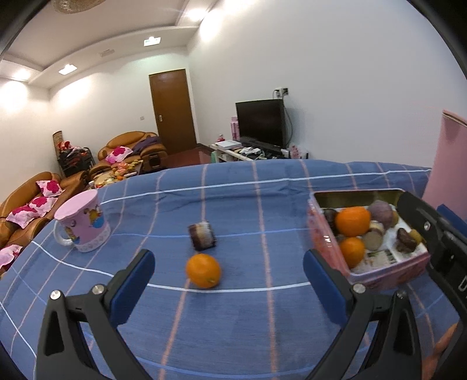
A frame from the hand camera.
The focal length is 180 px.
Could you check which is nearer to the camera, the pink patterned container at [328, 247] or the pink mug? the pink patterned container
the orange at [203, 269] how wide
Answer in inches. around 1.6 inches
